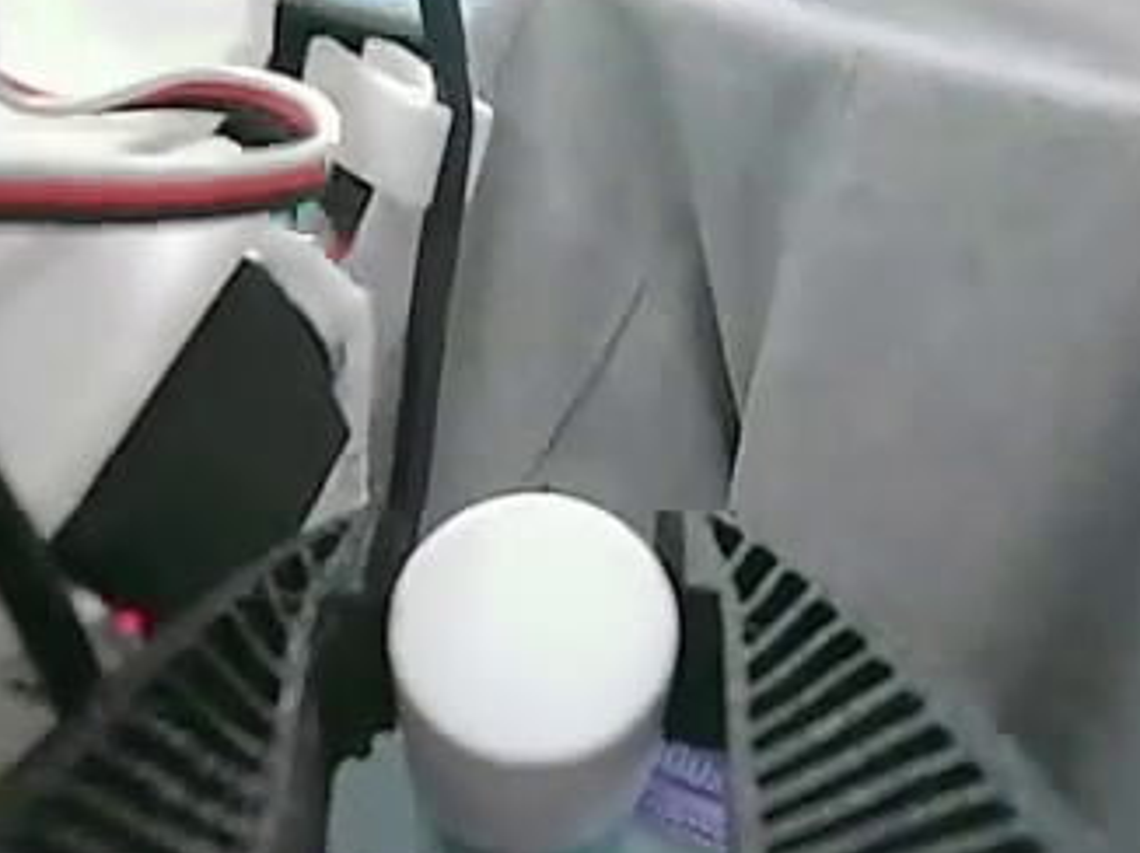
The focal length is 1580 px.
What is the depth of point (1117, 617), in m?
0.549
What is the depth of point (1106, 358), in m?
0.519
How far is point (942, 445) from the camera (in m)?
0.537
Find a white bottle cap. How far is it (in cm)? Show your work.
Position in the image: (529, 620)
Edges: (396, 676), (669, 676)
Apparent size = 669 - 396 = 273 px
Physical size ≈ 2.0 cm
Distance from the camera = focal length · physical size / apparent size = 1580 · 2.0 / 273 = 11.6 cm
